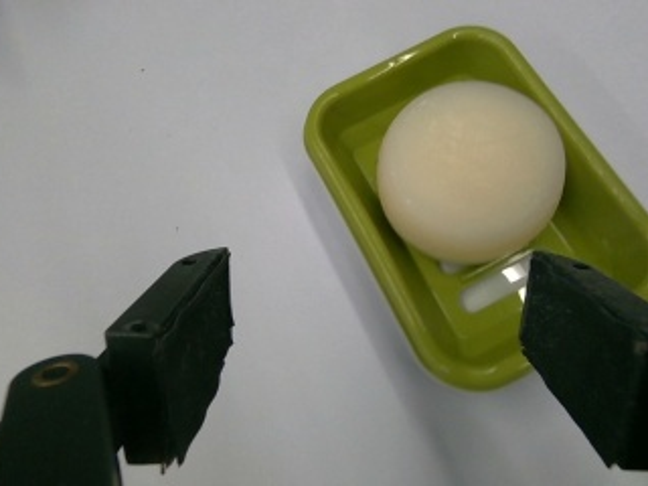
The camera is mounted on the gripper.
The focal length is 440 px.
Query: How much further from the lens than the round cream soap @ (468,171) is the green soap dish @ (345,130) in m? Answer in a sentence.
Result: How much farther the green soap dish @ (345,130) is than the round cream soap @ (468,171) from the camera: 0.043 m.
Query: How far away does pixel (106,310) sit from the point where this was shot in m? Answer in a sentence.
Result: Looking through the camera, pixel (106,310) is about 0.203 m away.
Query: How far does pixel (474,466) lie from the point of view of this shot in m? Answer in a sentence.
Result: Pixel (474,466) sits 0.164 m from the camera.
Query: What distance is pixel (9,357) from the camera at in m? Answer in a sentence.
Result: The distance between the camera and pixel (9,357) comes out to 0.204 m.
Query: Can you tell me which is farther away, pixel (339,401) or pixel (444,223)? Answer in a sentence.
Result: Comparing how far pixel (339,401) and pixel (444,223) are from the camera, the farther is pixel (339,401).
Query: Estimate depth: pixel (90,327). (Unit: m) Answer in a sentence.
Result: The scene depth at pixel (90,327) is 0.202 m.
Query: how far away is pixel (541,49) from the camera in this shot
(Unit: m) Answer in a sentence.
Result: The photo places pixel (541,49) at a depth of 0.210 m.
